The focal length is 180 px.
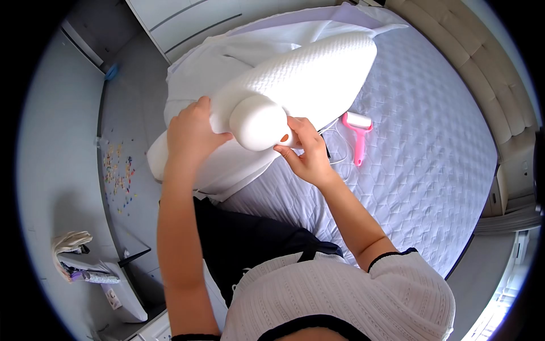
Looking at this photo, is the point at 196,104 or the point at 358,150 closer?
the point at 196,104

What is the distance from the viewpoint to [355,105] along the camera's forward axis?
620mm

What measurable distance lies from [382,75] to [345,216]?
0.783 meters

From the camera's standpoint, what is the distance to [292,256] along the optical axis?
1.213 ft

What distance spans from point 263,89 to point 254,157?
0.197 m

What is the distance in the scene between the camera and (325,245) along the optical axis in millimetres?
419

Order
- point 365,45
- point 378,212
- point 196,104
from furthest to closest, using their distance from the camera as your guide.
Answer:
point 378,212
point 365,45
point 196,104

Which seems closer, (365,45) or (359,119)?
(365,45)

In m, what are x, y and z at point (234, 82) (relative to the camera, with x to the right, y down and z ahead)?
(-0.078, -0.147, 0.252)

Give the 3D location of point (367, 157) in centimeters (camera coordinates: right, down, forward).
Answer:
(30.7, -5.2, 57.0)

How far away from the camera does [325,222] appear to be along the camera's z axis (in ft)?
1.743

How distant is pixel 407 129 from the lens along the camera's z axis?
2.001 feet

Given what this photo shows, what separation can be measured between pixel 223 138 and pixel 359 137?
0.461 meters

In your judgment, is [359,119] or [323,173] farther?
[359,119]

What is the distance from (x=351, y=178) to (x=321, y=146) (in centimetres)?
32.4

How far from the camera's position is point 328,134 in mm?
587

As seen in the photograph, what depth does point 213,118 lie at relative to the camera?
0.248 meters

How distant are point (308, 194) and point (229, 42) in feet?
2.300

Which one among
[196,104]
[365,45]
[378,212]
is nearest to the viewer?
[196,104]

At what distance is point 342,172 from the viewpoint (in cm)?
55.7

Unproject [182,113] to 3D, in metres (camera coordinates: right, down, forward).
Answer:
(-0.152, -0.090, 0.227)

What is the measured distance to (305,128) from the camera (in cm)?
26.6

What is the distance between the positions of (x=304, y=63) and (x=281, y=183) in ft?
1.213
